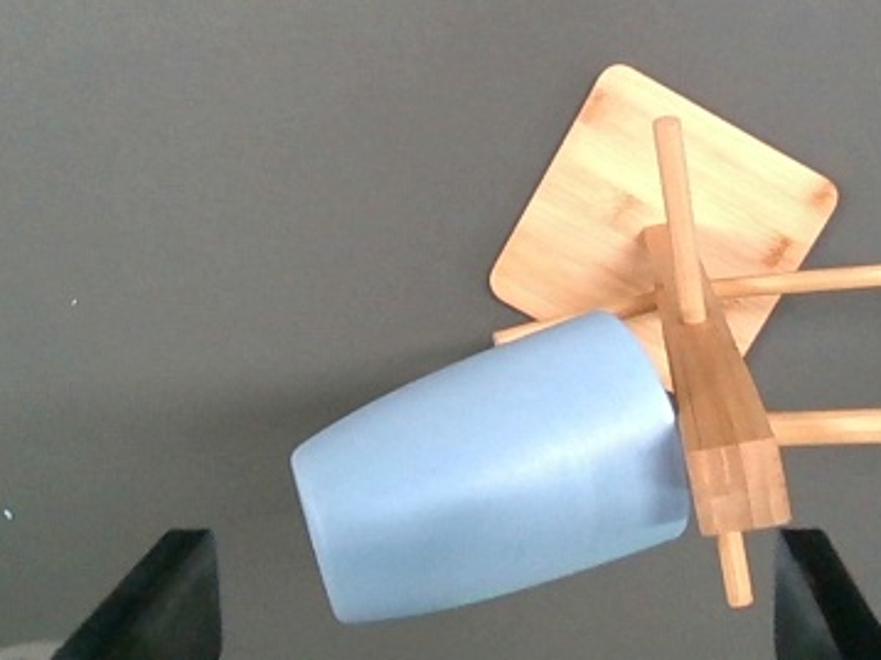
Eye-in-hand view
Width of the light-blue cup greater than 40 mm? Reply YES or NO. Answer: YES.
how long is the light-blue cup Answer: 108 mm.
